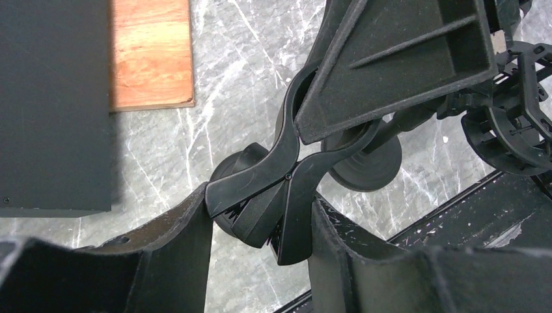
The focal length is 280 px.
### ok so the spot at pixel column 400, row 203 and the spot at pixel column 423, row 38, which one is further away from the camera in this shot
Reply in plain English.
Of the pair the spot at pixel column 400, row 203 and the spot at pixel column 423, row 38, the one farther out is the spot at pixel column 400, row 203.

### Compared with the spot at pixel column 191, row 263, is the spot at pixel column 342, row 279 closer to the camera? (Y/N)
Y.

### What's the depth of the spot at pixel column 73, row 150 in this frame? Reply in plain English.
The spot at pixel column 73, row 150 is at a depth of 10.8 inches.

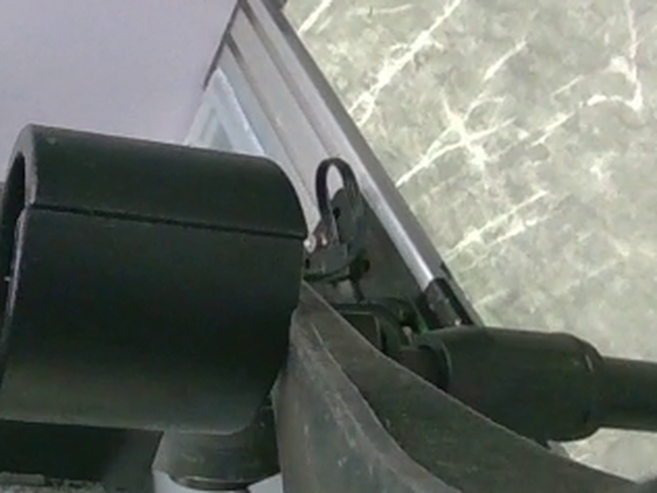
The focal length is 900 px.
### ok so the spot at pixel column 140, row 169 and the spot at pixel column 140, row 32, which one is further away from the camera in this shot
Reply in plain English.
Of the pair the spot at pixel column 140, row 169 and the spot at pixel column 140, row 32, the one farther out is the spot at pixel column 140, row 32.

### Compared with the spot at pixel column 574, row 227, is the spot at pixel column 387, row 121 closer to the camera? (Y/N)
N.

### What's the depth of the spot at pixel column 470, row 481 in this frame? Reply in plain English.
The spot at pixel column 470, row 481 is at a depth of 2.8 inches.

